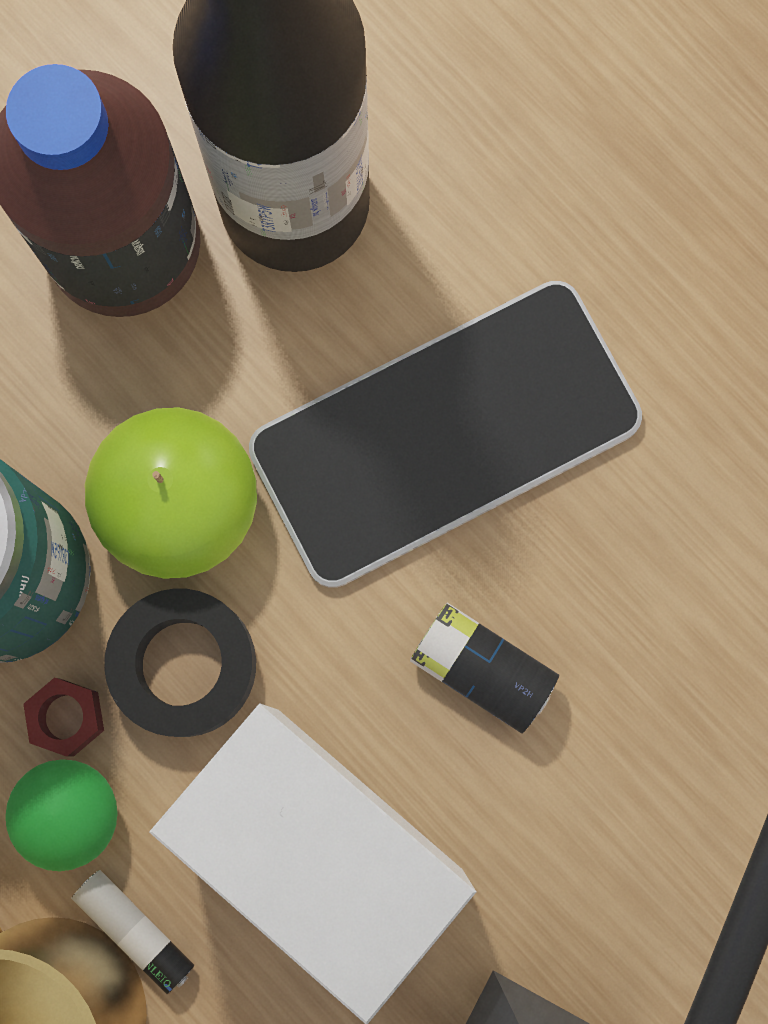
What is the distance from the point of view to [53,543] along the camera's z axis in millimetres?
528

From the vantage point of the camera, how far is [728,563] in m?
0.600

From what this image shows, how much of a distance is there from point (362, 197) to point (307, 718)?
0.648 feet

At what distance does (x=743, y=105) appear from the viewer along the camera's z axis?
62.7 centimetres

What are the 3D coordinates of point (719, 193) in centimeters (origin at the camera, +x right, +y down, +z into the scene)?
(13.4, -12.7, 62.2)

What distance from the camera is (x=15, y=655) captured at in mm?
571

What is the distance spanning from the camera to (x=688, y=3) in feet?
2.078

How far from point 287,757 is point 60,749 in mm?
119

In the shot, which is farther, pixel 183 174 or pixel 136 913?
pixel 183 174

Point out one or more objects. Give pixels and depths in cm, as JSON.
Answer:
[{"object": "nut", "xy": [40, 709], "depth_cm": 58.0}]

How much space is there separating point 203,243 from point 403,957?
0.948 feet

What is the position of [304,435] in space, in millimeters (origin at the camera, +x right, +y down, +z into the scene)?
(-31, -29, 599)

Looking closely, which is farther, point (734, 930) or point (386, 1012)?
point (386, 1012)

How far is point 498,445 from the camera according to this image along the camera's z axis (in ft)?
1.962

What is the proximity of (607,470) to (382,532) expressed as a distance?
0.299 ft

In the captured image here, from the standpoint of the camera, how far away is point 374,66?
2.065 feet

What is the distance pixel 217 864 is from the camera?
493mm

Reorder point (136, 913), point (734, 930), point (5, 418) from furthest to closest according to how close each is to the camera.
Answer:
point (5, 418) → point (136, 913) → point (734, 930)
